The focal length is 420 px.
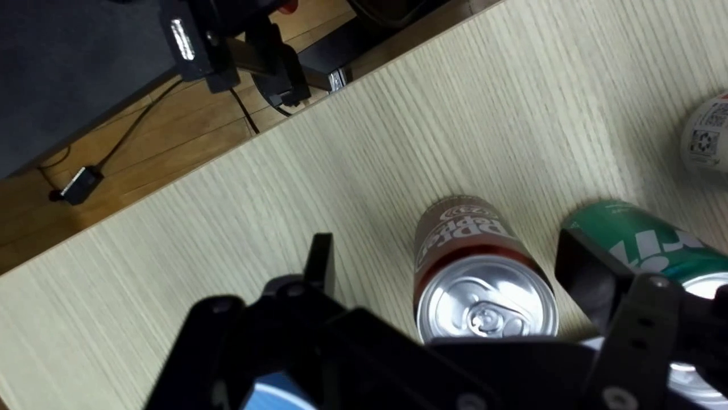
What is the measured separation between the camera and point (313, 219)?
0.276m

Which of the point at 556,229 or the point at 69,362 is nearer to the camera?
the point at 556,229

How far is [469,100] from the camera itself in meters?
0.248

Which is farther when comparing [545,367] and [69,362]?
[69,362]

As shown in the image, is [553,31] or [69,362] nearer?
[553,31]

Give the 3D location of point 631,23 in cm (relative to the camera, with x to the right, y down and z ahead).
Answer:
(14.5, -10.0, 22.9)

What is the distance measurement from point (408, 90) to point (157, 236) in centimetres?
19.9

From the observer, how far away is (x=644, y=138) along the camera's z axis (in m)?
0.242

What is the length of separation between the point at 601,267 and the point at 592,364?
61 millimetres

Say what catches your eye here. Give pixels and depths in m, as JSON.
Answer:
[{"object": "dark red Dr Pepper can", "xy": [466, 239], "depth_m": 0.172}, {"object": "green Sprite can", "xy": [648, 239], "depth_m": 0.186}]

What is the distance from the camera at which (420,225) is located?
253 millimetres

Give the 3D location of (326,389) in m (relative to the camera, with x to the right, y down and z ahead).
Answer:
(-0.010, 0.044, 0.100)

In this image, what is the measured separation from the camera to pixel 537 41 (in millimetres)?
237

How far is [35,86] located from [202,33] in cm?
14.9

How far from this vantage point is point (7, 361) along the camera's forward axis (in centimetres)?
33.5

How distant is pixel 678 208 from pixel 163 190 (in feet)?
1.072

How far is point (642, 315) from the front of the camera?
0.096 m

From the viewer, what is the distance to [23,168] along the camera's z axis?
28.6 centimetres
